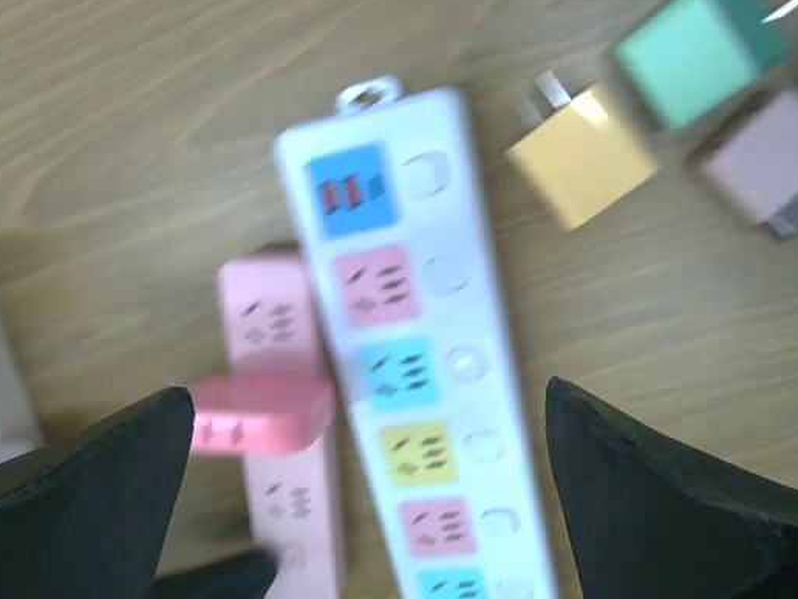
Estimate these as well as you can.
> If a text caption were centered exactly between the yellow plug at 582,155 and the white power strip at 379,175, on which side of the caption would the yellow plug at 582,155 be: right or left? Format: JSON
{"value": "right"}
> Reading across the image the way English is read, which one comes later, the white power strip at 379,175 or the yellow plug at 582,155? Format: JSON
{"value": "the yellow plug"}
